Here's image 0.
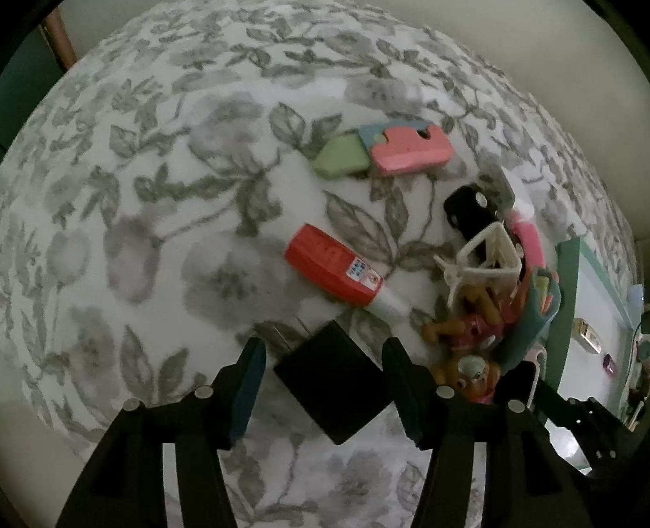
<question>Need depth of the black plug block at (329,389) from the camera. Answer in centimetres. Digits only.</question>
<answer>9.3</answer>
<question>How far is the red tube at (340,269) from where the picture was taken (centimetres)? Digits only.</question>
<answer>12.7</answer>
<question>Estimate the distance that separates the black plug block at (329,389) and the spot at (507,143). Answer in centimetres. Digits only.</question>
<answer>28.1</answer>
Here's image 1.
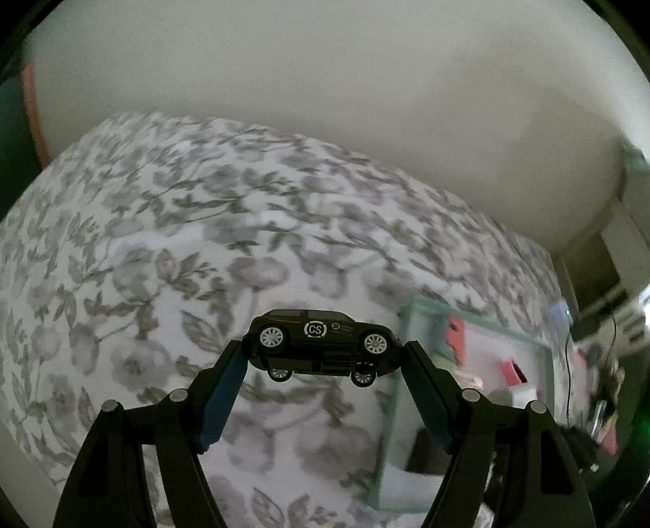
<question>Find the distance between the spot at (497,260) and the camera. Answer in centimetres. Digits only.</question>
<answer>40.1</answer>
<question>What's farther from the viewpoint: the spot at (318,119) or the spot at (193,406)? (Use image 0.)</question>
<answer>spot at (318,119)</answer>
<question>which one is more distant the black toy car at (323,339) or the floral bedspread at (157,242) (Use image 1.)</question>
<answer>floral bedspread</answer>
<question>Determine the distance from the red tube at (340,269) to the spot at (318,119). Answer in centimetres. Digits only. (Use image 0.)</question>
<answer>11.9</answer>
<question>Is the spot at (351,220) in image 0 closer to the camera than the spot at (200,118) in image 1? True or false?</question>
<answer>True</answer>
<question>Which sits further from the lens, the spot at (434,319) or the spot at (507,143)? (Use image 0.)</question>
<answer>spot at (507,143)</answer>
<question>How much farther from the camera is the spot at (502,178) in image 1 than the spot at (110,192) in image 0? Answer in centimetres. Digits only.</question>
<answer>31.9</answer>
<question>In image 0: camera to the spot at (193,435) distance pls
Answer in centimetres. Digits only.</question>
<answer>5.3</answer>
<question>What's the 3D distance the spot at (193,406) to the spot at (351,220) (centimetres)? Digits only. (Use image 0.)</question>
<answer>13.0</answer>
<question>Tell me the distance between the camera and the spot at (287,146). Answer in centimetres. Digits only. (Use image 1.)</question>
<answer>43.5</answer>
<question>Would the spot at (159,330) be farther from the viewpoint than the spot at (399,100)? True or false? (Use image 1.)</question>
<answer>False</answer>
